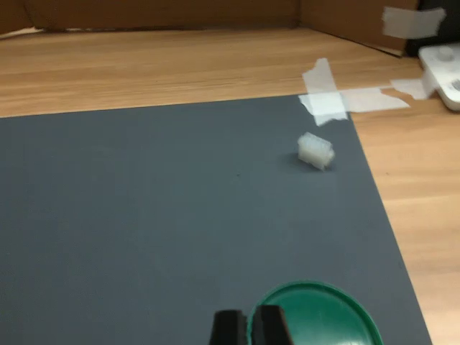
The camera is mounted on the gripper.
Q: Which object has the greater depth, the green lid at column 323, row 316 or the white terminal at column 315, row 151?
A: That's the white terminal.
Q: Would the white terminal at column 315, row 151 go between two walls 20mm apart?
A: no
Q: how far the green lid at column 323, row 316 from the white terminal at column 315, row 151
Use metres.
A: Estimated: 0.135m.
